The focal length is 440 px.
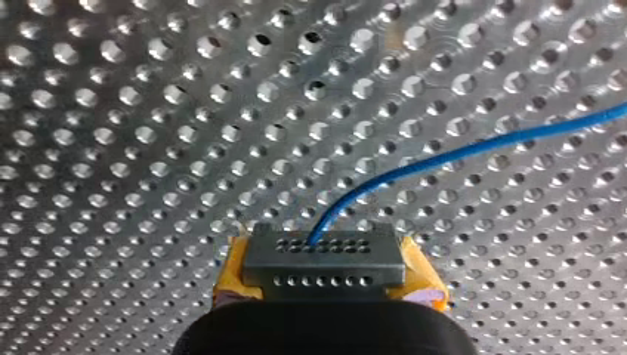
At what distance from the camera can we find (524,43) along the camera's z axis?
0.547 ft

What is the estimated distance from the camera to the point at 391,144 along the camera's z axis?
200 millimetres

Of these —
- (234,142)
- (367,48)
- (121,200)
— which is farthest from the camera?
(121,200)

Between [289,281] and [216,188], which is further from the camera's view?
[216,188]

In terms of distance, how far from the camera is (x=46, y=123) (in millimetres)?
204

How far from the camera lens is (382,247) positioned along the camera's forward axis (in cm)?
11.7

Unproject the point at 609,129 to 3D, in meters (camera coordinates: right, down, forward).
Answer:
(0.124, -0.025, 0.188)

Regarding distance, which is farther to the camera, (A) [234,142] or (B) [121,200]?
(B) [121,200]

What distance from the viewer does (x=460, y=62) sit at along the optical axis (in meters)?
0.173

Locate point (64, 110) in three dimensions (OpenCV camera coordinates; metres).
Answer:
(-0.112, -0.035, 0.199)

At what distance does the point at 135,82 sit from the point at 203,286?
0.139 meters

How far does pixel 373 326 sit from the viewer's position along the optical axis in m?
0.075

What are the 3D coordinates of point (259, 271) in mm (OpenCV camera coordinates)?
(-14, 20, 110)

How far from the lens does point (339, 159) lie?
207mm

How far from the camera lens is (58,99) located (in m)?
0.195

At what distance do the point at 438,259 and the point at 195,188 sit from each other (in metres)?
0.137

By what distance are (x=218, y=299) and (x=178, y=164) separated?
118mm

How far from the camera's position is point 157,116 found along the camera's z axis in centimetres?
19.7

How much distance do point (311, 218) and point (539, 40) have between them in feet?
0.424

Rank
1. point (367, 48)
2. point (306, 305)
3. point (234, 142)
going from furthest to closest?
point (234, 142) → point (367, 48) → point (306, 305)

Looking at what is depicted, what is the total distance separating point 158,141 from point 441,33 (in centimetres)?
13.1

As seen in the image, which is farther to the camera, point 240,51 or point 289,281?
point 240,51

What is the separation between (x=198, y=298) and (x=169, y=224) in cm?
6.7
